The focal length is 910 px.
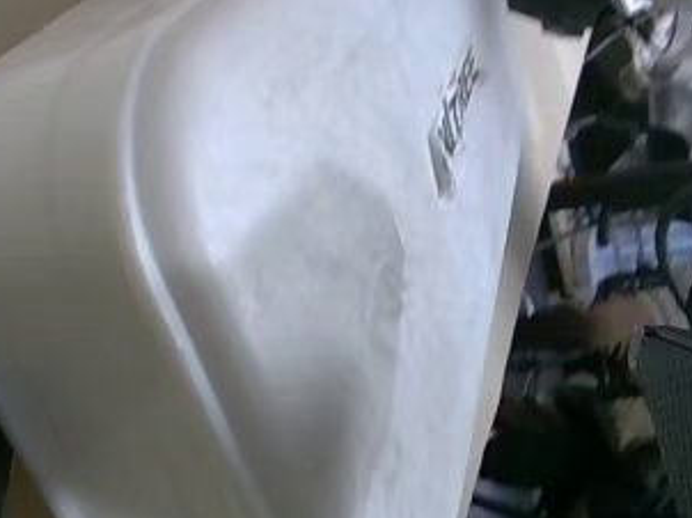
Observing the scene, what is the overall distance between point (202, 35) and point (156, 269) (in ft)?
0.074

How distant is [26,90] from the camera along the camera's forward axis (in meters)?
0.077

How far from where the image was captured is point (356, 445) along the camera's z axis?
0.319 feet

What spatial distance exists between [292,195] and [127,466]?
0.100 feet

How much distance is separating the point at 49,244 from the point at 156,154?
0.011 meters

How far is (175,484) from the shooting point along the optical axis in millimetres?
79

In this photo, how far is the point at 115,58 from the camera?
73 millimetres

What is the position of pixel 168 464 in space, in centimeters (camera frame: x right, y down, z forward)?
(-1.5, 1.8, 7.7)

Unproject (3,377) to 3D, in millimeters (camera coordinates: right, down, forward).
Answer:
(-30, 10, 77)

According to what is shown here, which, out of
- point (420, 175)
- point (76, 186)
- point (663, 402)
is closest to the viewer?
point (76, 186)

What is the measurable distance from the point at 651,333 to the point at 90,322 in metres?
0.064

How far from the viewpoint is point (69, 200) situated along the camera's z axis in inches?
2.69

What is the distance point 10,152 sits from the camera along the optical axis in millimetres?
74

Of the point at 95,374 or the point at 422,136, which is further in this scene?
the point at 422,136

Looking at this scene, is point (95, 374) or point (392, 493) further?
point (392, 493)

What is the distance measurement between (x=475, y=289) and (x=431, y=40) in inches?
1.71

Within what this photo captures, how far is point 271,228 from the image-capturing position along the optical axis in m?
0.084

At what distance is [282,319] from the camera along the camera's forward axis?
0.273 feet

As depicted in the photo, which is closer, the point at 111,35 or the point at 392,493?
the point at 111,35

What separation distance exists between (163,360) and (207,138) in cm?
1.9

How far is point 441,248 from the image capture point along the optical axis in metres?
0.140

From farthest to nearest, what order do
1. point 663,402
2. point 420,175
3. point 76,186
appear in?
point 420,175, point 663,402, point 76,186

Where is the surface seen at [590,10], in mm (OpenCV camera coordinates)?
(70, -72, 271)
